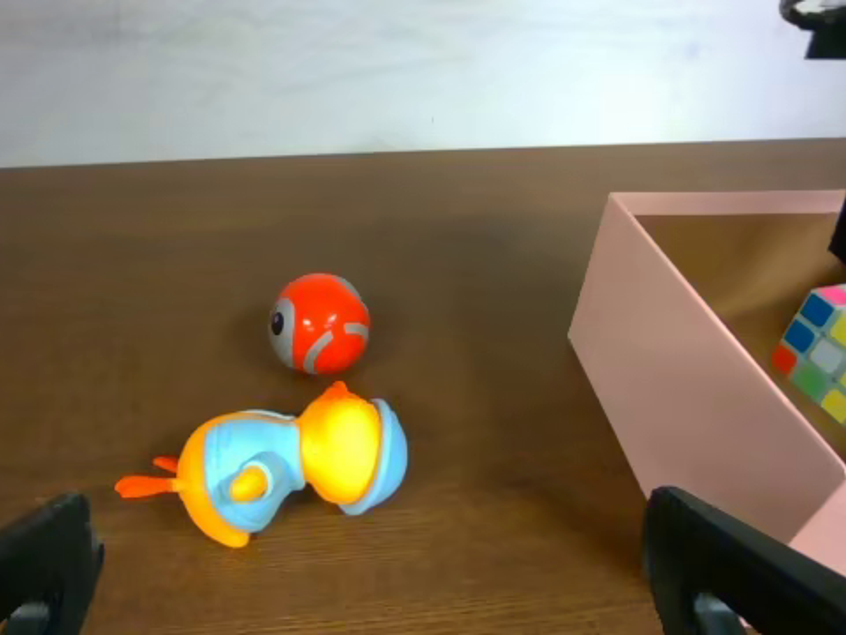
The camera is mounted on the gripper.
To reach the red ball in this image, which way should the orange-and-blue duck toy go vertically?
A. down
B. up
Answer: B
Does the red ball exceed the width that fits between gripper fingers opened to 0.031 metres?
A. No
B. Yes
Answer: B
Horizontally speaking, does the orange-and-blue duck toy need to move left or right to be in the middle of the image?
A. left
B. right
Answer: B
